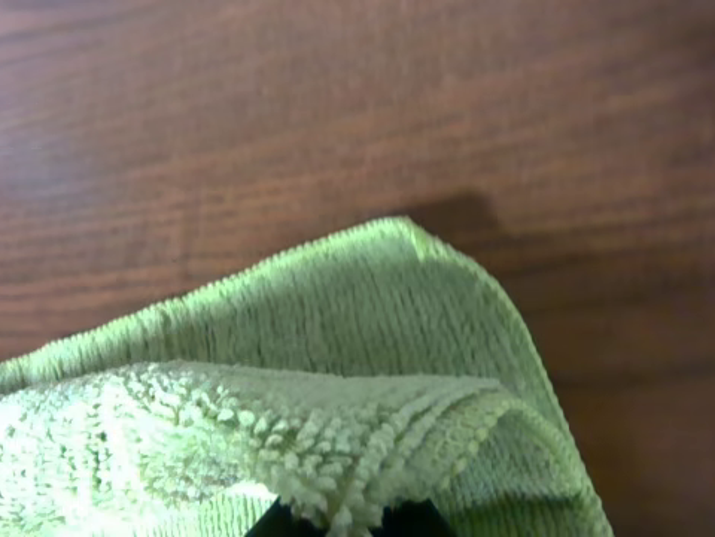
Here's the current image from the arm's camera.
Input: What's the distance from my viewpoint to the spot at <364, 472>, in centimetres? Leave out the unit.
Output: 7
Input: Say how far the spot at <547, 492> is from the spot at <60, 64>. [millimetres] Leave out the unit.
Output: 239
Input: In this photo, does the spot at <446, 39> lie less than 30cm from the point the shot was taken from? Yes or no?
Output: Yes
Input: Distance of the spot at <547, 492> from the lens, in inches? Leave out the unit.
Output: 4
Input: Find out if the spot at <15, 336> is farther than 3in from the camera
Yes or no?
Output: Yes
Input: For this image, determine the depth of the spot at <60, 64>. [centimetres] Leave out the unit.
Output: 21
